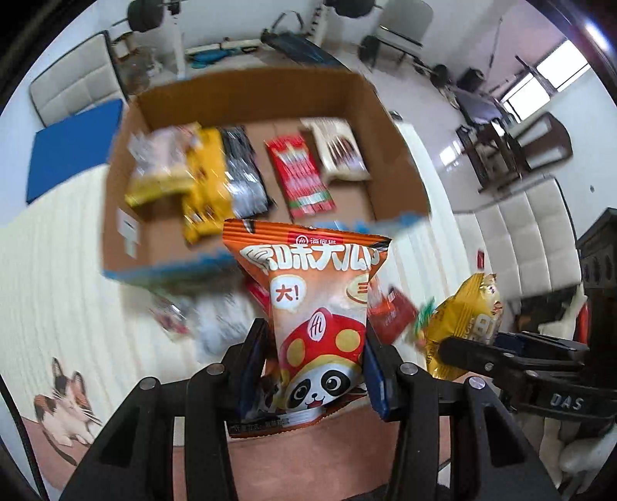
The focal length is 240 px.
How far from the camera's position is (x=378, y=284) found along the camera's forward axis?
1.135ft

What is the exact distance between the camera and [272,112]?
340 millimetres

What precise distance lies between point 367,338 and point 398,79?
2382mm

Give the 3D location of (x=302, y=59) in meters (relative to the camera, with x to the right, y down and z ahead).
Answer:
(-0.046, -1.310, 1.134)

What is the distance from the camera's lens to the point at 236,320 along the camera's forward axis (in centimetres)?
29.6

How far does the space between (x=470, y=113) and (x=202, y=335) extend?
2734mm

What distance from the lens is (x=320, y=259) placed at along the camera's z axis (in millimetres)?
95

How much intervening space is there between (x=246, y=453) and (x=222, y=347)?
17.6cm

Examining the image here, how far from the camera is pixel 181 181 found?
0.835 ft

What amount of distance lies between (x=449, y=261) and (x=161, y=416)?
46.1 cm

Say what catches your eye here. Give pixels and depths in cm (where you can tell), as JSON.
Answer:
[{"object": "red striped pack", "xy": [303, 177], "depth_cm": 33.5}, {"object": "yellow packet", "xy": [467, 324]}, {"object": "blue printed outer wall", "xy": [193, 264]}, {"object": "red mushroom cap", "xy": [314, 320], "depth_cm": 9.2}, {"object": "cream striped table mat", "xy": [58, 270]}, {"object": "cat drawing", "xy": [64, 405]}]

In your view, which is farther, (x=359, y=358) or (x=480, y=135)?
(x=480, y=135)

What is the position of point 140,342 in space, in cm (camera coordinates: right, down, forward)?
(-24.0, 11.6, 25.8)

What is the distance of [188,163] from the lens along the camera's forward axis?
0.266 metres

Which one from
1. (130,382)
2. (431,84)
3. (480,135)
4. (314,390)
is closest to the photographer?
(314,390)

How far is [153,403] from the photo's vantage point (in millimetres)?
54

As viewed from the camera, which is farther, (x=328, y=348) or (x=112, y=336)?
(x=112, y=336)

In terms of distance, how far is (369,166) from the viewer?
1.166 ft
